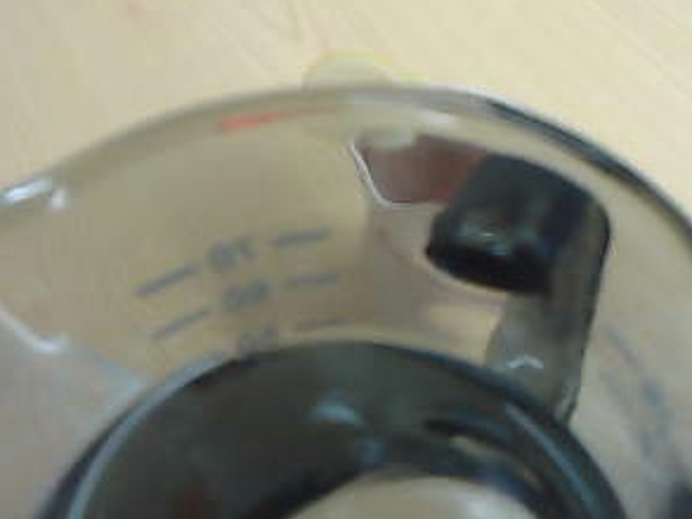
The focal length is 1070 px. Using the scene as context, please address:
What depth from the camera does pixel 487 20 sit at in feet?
1.99

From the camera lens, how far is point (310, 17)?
1.992 ft

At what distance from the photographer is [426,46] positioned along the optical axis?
589mm

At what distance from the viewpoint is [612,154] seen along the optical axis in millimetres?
526

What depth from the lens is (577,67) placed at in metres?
0.58

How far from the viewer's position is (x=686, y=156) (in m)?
0.53

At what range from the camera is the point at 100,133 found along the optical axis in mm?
536

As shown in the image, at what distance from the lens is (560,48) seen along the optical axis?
58.8cm

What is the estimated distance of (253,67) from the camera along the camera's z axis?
57.5 cm

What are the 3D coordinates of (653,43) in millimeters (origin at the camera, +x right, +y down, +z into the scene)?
(175, -123, 593)
